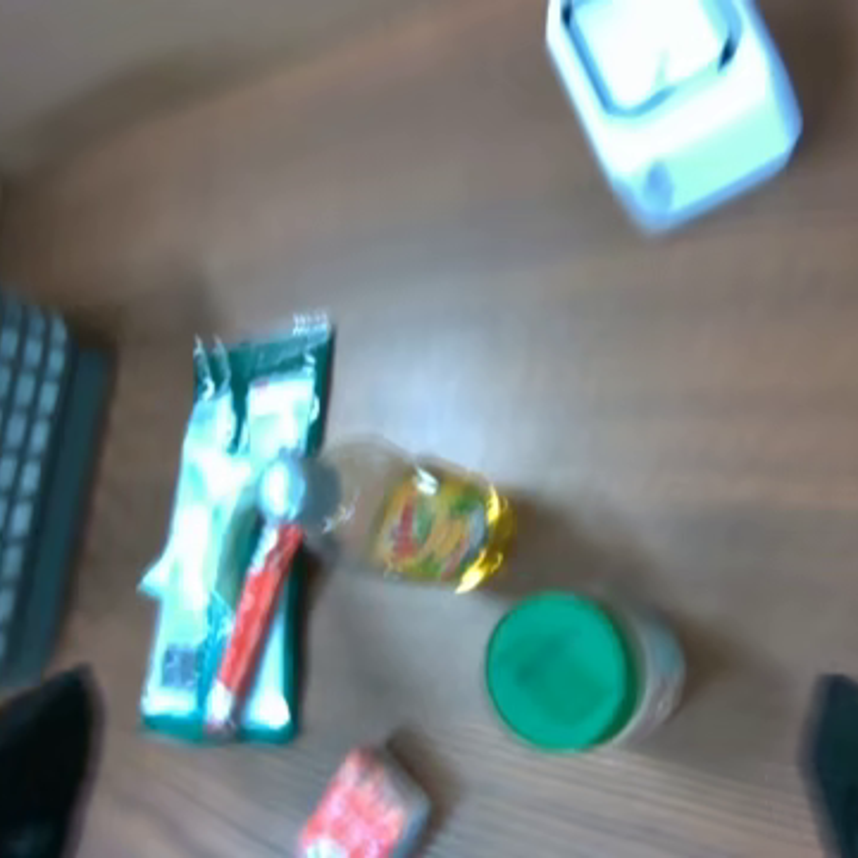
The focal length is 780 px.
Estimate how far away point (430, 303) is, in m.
0.525
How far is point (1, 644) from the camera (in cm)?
62.8
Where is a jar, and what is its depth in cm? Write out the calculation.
Pixel: (585, 654)
Opposite edges: (572, 751), (594, 600)
Apparent size = √((594 - 572)² + (751 - 600)²) = 153 px
True size ≈ 6.1 cm
Depth = focal length × true size / apparent size = 780 × 6.1 / 153 = 31.1 cm
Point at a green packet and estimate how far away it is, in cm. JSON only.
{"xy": [260, 377], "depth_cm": 58.6}
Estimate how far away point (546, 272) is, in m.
0.479
